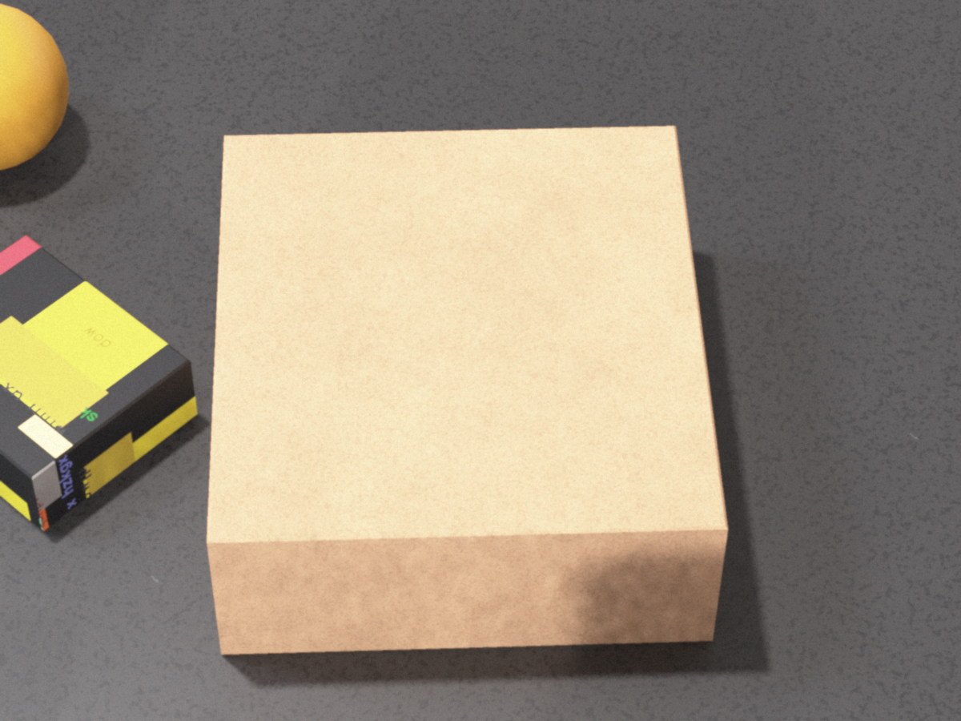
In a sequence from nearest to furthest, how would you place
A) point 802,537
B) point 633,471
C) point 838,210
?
point 633,471, point 802,537, point 838,210

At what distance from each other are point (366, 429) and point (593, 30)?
269mm

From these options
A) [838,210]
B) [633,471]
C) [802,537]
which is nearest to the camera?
[633,471]

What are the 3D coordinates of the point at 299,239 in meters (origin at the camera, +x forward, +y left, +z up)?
(0.802, 0.059, 0.040)

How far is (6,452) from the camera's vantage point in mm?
783

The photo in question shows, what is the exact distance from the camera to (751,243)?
2.902 ft

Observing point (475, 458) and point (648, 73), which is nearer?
point (475, 458)

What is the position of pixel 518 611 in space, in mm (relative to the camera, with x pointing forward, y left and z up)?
(755, -12, -77)

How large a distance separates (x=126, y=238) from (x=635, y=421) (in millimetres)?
228

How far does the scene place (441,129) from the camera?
922 millimetres

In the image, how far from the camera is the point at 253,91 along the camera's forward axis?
0.935m

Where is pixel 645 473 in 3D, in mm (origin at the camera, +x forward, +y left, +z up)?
(739, -50, -34)

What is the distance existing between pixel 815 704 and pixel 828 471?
0.303 ft

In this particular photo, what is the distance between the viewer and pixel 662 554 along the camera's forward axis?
73.6cm

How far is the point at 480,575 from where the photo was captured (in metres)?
0.740

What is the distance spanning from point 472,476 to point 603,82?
25.0 centimetres

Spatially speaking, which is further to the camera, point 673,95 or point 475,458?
point 673,95

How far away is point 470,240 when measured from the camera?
80.2 centimetres

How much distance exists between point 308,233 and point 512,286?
71 mm

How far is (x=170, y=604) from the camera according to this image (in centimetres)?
78.0

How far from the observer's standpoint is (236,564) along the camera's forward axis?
2.398 feet

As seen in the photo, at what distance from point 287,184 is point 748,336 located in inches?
6.68
